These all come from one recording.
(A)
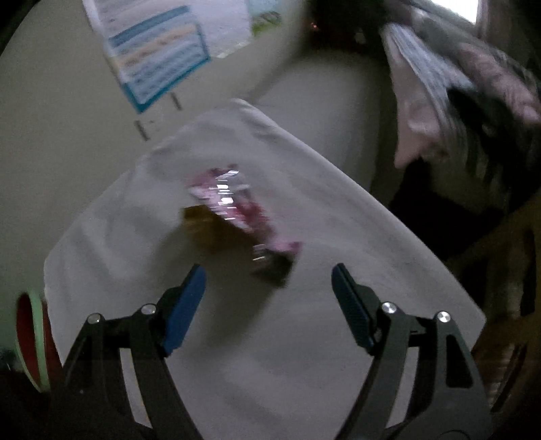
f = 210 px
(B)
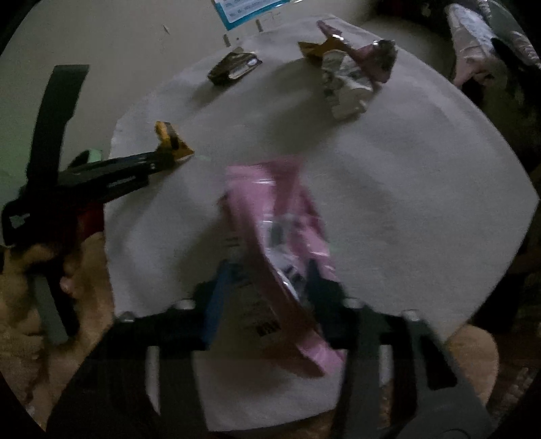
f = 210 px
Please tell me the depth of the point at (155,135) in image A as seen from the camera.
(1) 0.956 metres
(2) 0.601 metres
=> (2) 0.601 metres
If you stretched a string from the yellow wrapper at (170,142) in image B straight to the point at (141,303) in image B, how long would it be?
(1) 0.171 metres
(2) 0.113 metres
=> (1) 0.171 metres
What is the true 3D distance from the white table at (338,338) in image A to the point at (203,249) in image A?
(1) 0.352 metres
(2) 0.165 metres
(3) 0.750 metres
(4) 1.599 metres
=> (2) 0.165 metres
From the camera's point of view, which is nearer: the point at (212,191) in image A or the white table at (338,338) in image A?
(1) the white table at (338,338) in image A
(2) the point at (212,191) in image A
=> (1) the white table at (338,338) in image A
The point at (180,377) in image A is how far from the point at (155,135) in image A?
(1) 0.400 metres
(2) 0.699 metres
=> (2) 0.699 metres
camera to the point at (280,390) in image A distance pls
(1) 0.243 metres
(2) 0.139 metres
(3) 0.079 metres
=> (2) 0.139 metres
